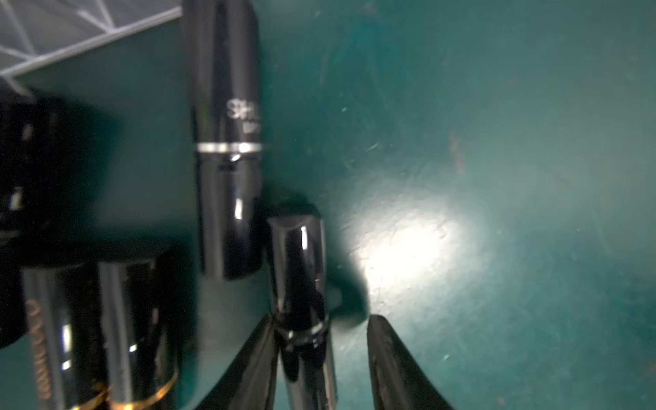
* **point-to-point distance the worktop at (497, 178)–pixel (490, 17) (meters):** 0.055
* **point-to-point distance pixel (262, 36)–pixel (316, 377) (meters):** 0.107
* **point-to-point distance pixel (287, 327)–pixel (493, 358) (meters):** 0.112
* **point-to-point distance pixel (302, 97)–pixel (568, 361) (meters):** 0.184
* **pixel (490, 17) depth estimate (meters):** 0.081
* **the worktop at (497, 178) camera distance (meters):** 0.095
